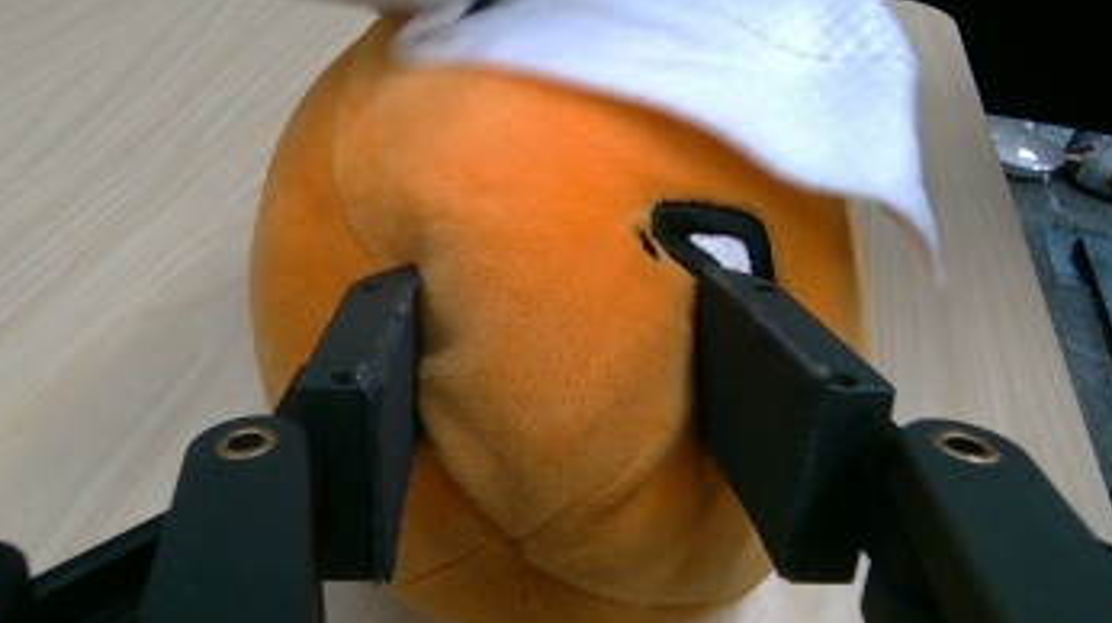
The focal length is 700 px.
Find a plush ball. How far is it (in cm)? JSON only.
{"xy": [496, 178], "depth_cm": 9.1}
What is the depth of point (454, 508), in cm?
9.1
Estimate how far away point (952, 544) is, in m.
0.05
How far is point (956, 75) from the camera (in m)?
0.32
